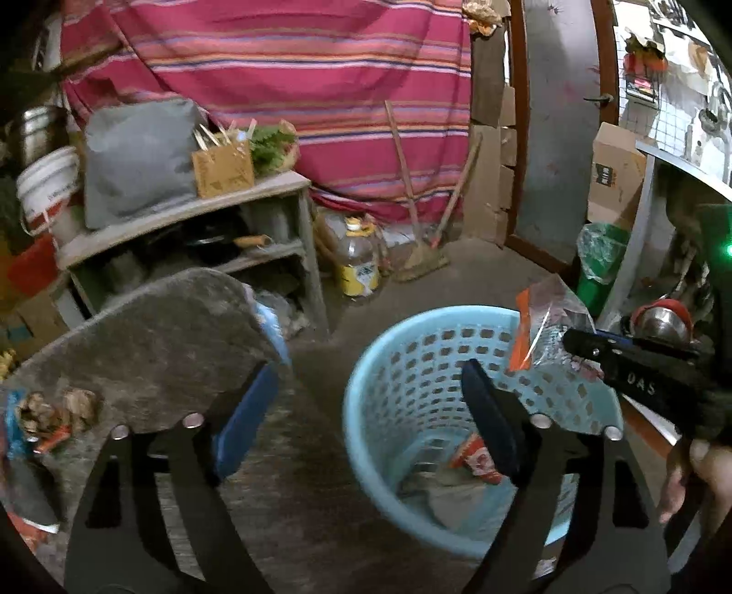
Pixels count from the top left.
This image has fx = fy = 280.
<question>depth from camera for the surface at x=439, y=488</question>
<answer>31.1 cm</answer>
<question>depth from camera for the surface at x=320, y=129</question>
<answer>97.9 cm</answer>
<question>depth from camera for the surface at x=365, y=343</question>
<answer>97.1 cm</answer>
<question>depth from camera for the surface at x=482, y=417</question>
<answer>8.5 cm</answer>
